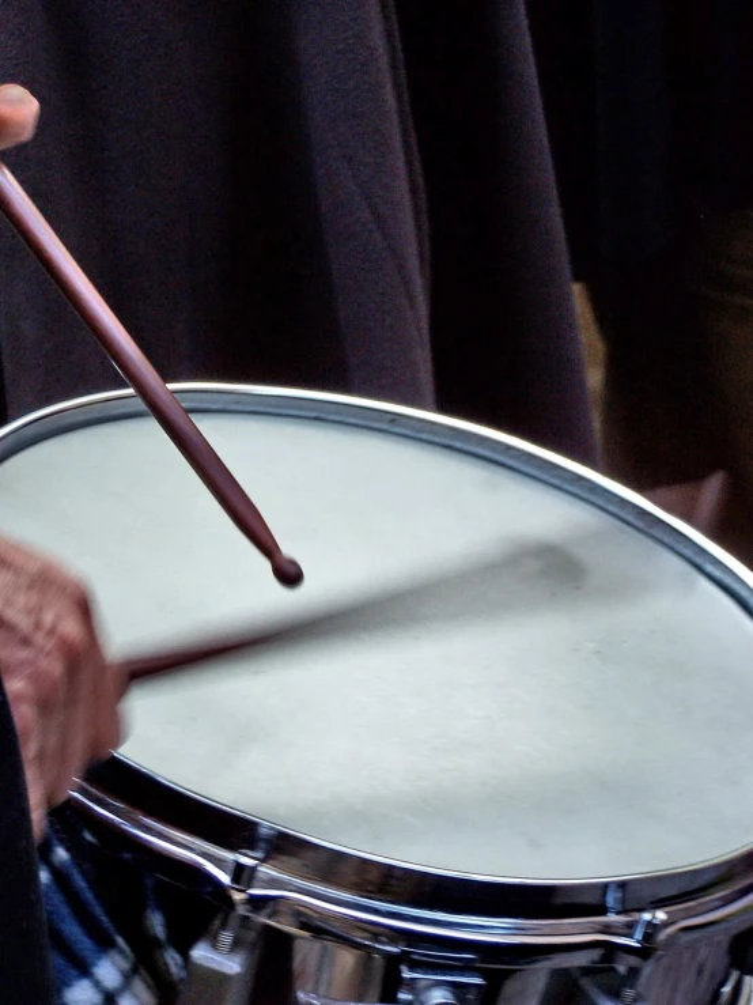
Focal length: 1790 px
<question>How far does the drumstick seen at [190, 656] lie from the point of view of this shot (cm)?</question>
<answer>78.9 cm.</answer>
